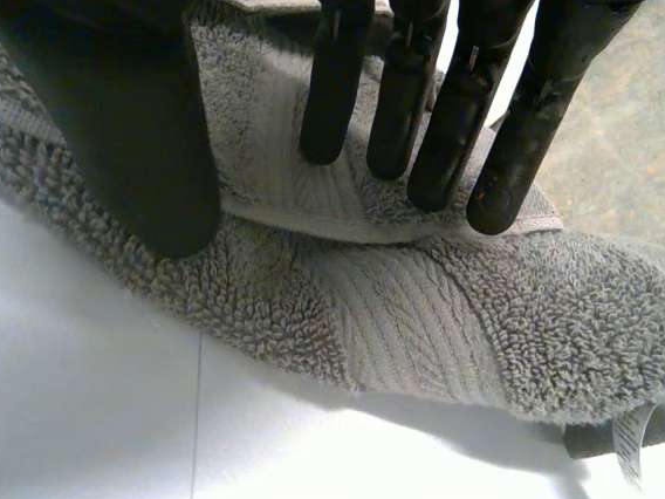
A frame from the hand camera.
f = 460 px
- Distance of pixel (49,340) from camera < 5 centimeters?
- No
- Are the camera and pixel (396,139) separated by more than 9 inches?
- No
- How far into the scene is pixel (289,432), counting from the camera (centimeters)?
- Approx. 10.7 centimeters
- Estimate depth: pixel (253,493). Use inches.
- Approx. 3.6 inches
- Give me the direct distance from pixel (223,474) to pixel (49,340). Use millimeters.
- Approx. 41 millimeters
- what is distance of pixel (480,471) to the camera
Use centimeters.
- Approx. 14.8 centimeters
